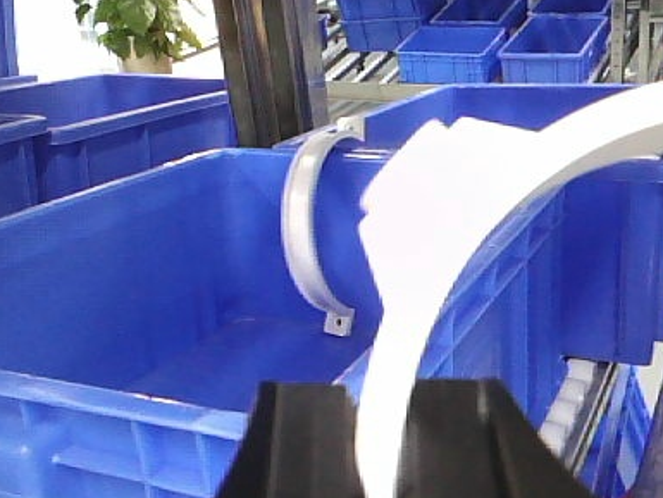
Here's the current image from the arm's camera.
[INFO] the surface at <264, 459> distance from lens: 9.8 cm.
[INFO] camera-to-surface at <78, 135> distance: 88.2 cm.
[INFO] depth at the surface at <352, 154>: 70.0 cm.
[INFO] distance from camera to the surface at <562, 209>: 60.5 cm.
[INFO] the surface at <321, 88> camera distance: 103.8 cm.
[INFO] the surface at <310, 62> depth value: 101.7 cm.
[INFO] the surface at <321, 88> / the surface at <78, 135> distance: 30.1 cm.
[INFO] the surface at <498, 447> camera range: 9.7 cm.
